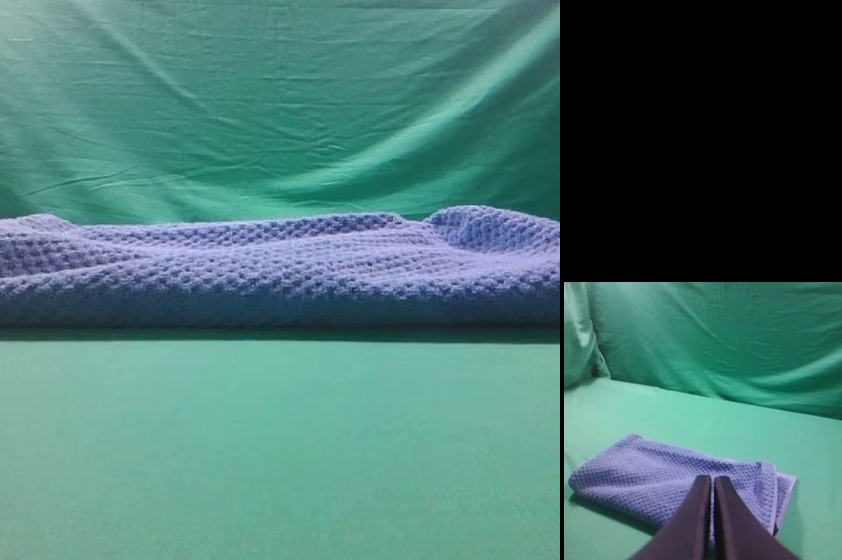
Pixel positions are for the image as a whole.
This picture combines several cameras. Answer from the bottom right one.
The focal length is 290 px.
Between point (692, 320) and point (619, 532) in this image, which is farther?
point (692, 320)

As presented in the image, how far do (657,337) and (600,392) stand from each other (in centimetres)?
28.1

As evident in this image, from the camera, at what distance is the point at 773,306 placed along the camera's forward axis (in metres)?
0.723

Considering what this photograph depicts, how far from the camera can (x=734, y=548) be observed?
7.0 centimetres

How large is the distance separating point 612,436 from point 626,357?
39.7cm

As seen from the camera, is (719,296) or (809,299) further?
(719,296)

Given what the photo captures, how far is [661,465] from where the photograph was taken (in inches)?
23.51

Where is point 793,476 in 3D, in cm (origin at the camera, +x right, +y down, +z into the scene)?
(17.8, 11.0, 56.4)

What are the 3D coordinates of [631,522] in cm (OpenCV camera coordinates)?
(-12.4, 17.6, 50.8)

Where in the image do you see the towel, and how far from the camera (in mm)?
(670, 476), 566 mm

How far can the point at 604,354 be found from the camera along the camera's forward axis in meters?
1.088

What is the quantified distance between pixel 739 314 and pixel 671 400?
1.083 ft

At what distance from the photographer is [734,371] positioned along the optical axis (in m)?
0.865

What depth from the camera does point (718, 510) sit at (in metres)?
0.095

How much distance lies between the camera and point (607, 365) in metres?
1.115

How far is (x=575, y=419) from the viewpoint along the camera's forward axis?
0.850m

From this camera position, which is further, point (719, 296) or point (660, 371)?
point (660, 371)

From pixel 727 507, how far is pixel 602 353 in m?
1.110
